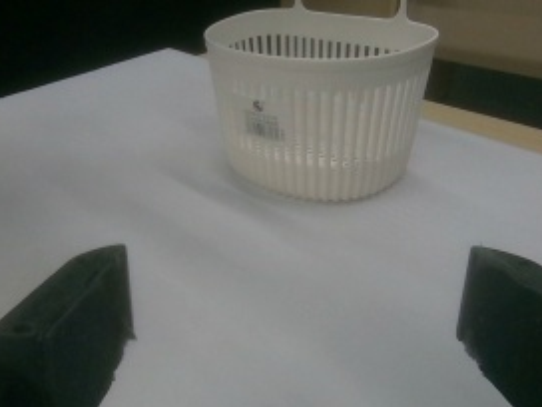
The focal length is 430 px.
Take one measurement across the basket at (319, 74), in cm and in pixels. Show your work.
Real span ≈ 14.1 cm
Edges: (218, 100), (419, 100)
Span in pixels = 419 − 218 = 201 px
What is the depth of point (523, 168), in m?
0.352
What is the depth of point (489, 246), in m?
0.281
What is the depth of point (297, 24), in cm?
36.4
